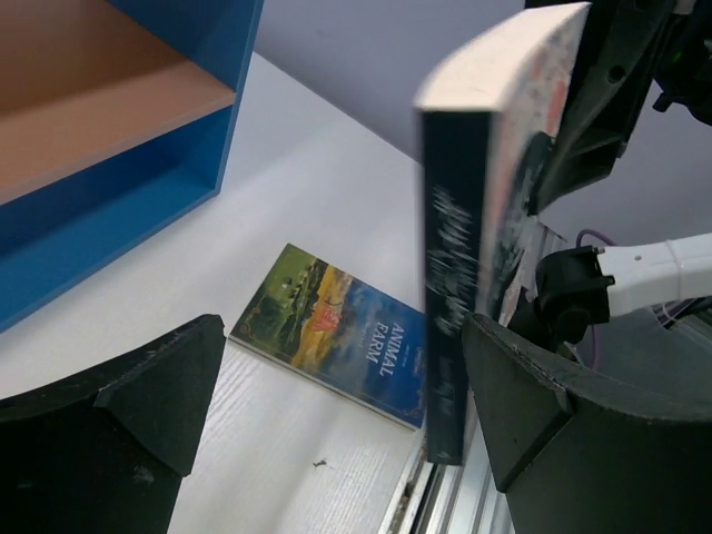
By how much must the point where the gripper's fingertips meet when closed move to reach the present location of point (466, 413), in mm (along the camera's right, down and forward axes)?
(55, 48, 50)

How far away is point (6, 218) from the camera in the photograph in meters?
0.390

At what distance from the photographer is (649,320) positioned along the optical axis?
0.738 metres

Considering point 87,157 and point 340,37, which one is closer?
point 87,157

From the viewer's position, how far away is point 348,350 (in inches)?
17.79

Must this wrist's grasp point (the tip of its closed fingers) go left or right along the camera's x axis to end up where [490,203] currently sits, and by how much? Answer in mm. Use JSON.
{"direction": "right", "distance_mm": 45}

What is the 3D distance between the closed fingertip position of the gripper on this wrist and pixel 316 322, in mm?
314

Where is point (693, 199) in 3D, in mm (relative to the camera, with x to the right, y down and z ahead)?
(518, -114, 667)

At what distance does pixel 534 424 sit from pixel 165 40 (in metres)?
0.483

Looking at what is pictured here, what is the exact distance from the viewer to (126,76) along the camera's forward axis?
1.219 feet

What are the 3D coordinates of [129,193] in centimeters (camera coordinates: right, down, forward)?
(-24.5, -8.6, 46.1)

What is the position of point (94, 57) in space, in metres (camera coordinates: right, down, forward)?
(-0.227, -0.185, 0.369)

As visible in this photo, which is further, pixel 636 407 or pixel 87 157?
pixel 87 157

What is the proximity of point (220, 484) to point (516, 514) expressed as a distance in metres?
0.299

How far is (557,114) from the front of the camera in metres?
0.208

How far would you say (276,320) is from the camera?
0.440 m

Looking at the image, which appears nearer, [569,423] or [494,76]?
[569,423]

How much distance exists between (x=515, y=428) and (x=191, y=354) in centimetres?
8.7

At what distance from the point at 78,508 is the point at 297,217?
1.619 ft

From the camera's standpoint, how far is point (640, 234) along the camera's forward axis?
2.384 feet

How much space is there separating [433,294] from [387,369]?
31.3 cm

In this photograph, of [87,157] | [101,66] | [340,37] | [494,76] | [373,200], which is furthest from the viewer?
[340,37]

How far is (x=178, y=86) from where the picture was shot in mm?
393

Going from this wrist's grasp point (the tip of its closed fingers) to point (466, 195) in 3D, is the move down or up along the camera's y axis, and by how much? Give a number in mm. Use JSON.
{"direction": "up", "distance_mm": 39}

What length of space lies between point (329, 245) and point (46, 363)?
1.025ft

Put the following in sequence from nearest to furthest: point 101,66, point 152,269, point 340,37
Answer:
point 101,66
point 152,269
point 340,37

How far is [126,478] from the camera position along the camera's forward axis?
3.45 inches
